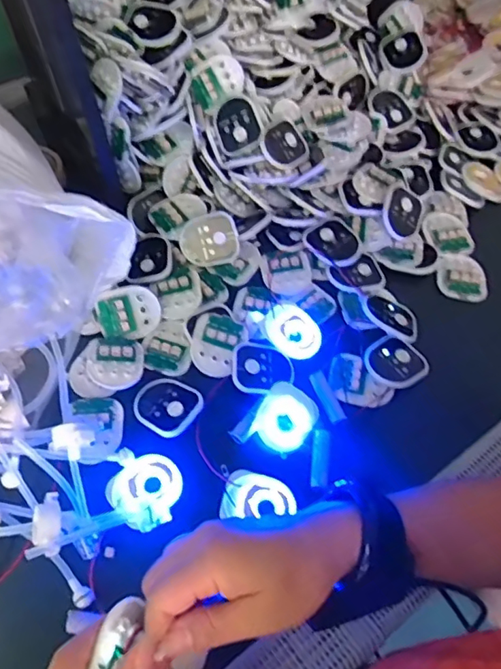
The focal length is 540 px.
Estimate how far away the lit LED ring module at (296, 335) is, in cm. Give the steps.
Endpoints: (270, 309), (315, 354)
Physical size ≈ 6.1 cm
Size in pixels = √((315 − 270)² + (354 − 309)²) = 64 px
Distance = focal length × physical size / size in pixels = 540 × 6.1 / 64 = 51.5 cm
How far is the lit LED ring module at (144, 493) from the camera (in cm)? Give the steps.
Endpoints: (144, 455), (144, 532)
Physical size ≈ 6.1 cm
Size in pixels = 532 − 455 = 77 px
Distance = focal length × physical size / size in pixels = 540 × 6.1 / 77 = 42.8 cm
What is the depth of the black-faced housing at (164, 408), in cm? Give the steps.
Endpoints: (141, 388), (192, 422)
Physical size ≈ 5.4 cm
Size in pixels = √((192 − 141)² + (422 − 388)²) = 61 px
Distance = focal length × physical size / size in pixels = 540 × 5.4 / 61 = 47.8 cm
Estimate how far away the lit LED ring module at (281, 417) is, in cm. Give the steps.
Endpoints: (303, 392), (267, 447)
Physical size ≈ 5.7 cm
Size in pixels = √((303 − 267)² + (447 − 392)²) = 66 px
Distance = focal length × physical size / size in pixels = 540 × 5.7 / 66 = 46.6 cm
